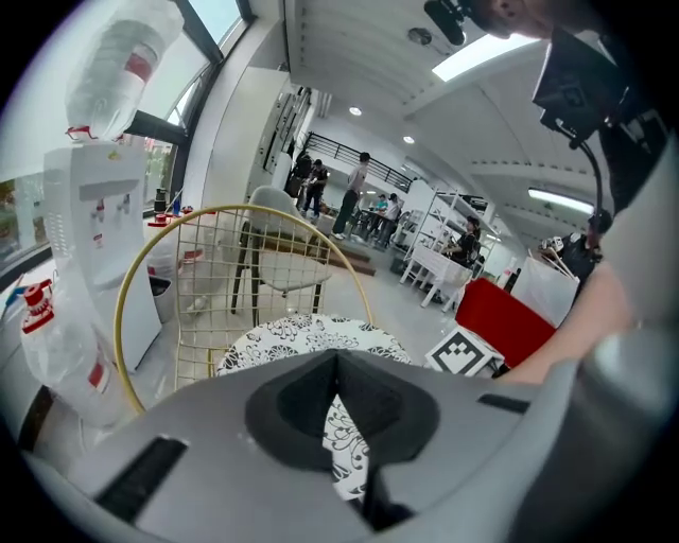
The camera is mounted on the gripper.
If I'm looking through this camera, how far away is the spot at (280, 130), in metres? About 1.335 m.
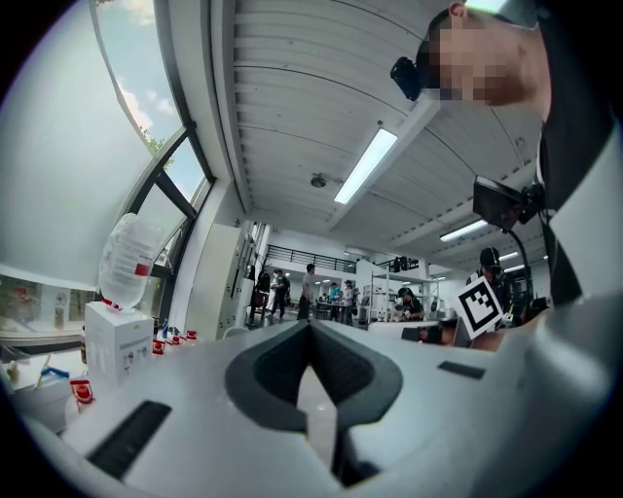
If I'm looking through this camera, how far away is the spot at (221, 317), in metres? About 1.509 m.
